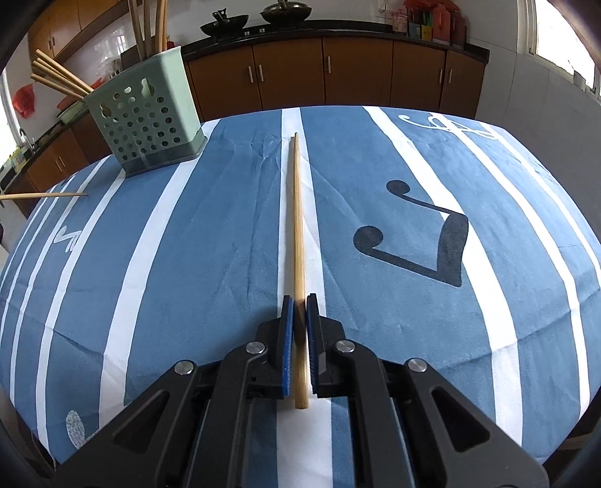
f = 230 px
- Find the distance between the spot at pixel [289, 405] and the camera. Report lengths in inches. Number only.
= 3.9
- Could you estimate how much farther the spot at pixel [460, 114] is from the camera than the spot at pixel [148, 217]? Report lengths in inches. Number only.
= 38.9
- nearer the camera? the spot at pixel [357, 294] or the spot at pixel [124, 167]
= spot at pixel [357, 294]
